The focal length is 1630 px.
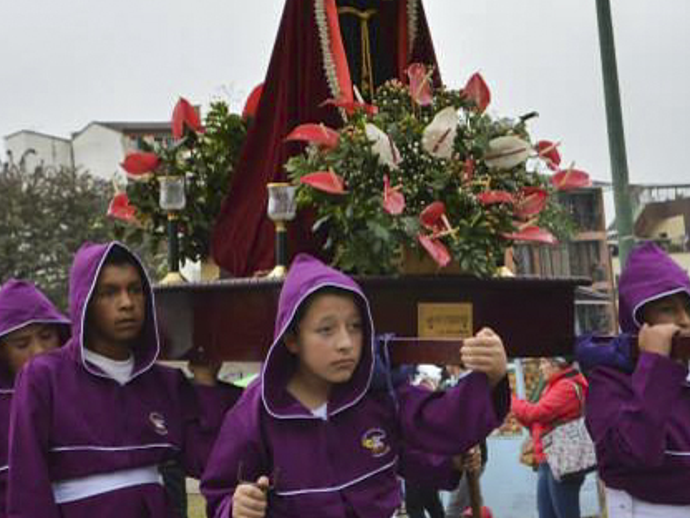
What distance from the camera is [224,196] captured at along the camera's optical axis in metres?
7.59

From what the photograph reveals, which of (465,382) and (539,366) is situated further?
(539,366)

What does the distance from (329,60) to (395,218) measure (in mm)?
1240

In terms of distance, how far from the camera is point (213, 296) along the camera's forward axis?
6.68 meters

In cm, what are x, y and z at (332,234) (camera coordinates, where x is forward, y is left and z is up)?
(645, 5, 10)

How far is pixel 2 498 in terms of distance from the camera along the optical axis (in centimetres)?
745

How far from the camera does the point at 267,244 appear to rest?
7.18 meters

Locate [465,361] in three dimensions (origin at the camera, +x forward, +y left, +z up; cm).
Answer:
(557, -41, -35)

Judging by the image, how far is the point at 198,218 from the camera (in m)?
7.59

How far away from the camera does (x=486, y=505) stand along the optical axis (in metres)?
15.8

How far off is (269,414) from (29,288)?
92.4 inches

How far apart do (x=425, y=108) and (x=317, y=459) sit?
1671 millimetres

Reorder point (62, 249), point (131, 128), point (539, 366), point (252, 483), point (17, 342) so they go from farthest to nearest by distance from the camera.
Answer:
point (131, 128) → point (62, 249) → point (539, 366) → point (17, 342) → point (252, 483)

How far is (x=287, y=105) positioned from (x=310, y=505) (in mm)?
2239

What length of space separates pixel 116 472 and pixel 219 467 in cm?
75

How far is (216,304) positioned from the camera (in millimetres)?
6676

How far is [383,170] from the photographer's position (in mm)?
6299

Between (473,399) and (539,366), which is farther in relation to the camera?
(539,366)

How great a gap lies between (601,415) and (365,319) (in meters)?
0.97

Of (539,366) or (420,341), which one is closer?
(420,341)

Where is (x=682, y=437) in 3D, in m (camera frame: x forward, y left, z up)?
(5.90, -1.23, -0.65)

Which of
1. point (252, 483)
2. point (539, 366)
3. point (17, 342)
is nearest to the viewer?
point (252, 483)

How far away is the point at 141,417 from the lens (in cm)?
645
